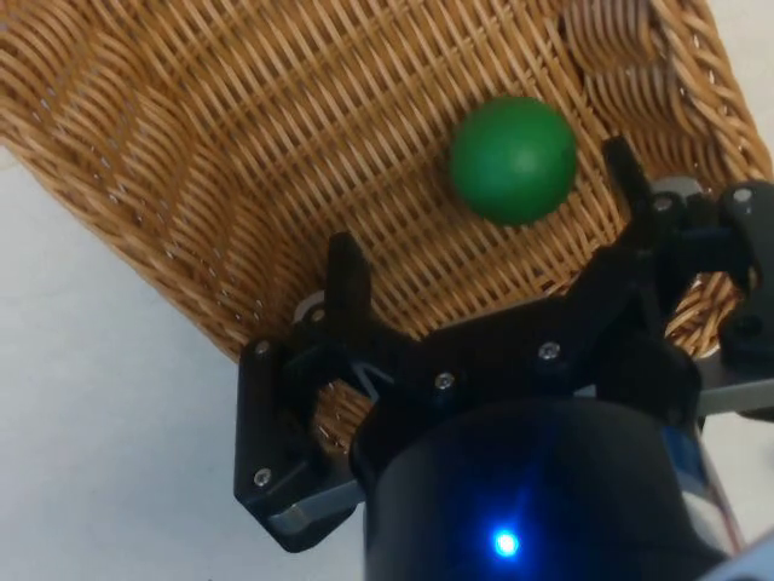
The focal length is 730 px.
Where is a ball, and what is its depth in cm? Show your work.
Position in the image: (514, 161)
Endpoints: (512, 97), (512, 225)
Size in pixels = 225 − 97 = 128 px
Real size ≈ 4.4 cm
Depth = focal length × real size ÷ size in pixels = 730 × 4.4 ÷ 128 = 25.1 cm
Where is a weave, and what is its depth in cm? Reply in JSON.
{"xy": [243, 145], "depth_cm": 27.4}
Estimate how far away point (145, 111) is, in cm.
24.5
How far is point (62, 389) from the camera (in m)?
0.350
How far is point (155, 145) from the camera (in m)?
0.243
